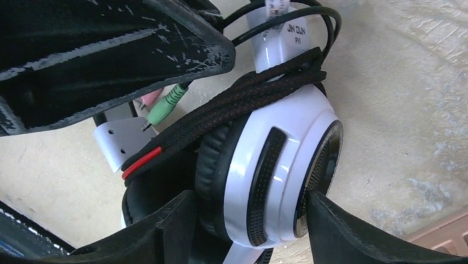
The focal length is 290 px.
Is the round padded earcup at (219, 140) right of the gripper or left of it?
left
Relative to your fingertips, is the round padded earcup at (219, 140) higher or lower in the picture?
higher
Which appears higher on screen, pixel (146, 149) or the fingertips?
pixel (146, 149)
